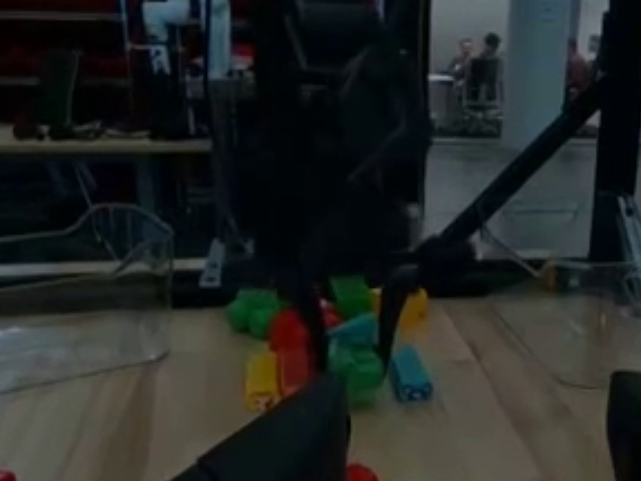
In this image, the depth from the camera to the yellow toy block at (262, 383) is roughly 0.541 m.
